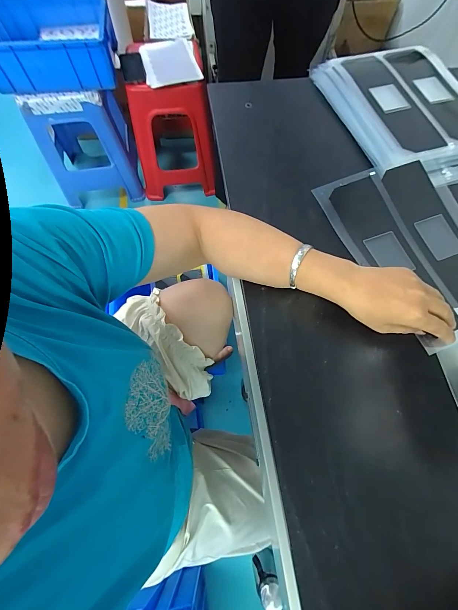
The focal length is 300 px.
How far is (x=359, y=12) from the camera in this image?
4.280 feet

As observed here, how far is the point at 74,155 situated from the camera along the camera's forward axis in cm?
150.5

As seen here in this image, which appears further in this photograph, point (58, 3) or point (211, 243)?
point (58, 3)

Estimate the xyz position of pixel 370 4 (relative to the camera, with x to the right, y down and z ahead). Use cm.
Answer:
(59.5, -126.0, 125.7)

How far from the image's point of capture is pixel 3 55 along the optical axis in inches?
36.69

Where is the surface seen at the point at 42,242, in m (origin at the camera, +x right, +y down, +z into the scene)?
(-0.161, -0.054, 0.261)

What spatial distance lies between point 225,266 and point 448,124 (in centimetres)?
50.2

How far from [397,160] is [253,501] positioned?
2.102 feet

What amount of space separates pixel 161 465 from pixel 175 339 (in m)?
0.199

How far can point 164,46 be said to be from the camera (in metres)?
1.061

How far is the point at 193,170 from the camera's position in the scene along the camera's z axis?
124.6 cm

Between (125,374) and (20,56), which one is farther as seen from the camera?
(20,56)

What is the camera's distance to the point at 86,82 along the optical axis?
3.257 feet

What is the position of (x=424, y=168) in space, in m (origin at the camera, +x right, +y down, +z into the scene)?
(0.314, -0.217, 0.471)

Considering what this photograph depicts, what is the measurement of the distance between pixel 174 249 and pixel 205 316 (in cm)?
14.7

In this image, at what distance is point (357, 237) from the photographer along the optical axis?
1.416 ft

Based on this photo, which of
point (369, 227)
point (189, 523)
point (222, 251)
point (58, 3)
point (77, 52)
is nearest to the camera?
point (222, 251)

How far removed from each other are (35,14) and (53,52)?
1.118 ft

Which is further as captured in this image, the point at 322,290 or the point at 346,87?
the point at 346,87

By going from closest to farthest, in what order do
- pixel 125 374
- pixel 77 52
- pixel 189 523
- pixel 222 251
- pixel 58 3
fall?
1. pixel 125 374
2. pixel 222 251
3. pixel 189 523
4. pixel 77 52
5. pixel 58 3

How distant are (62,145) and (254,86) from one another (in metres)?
1.272

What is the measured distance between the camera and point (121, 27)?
127.5 centimetres

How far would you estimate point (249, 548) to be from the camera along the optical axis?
0.560m
